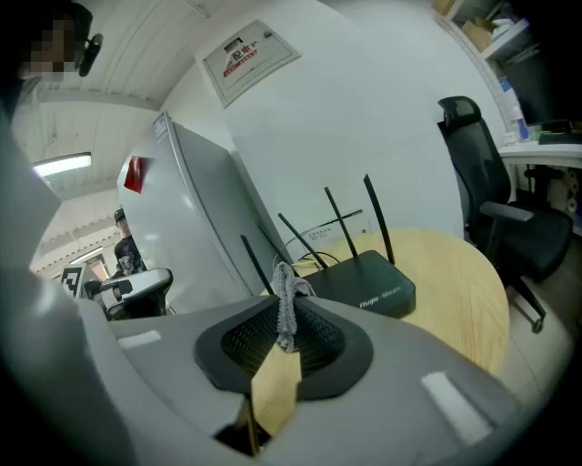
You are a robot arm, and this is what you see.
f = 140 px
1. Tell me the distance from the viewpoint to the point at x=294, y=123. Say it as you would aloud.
Forty-seven centimetres.
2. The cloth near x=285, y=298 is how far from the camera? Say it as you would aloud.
Ten centimetres.
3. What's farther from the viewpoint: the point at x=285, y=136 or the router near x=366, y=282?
The point at x=285, y=136.
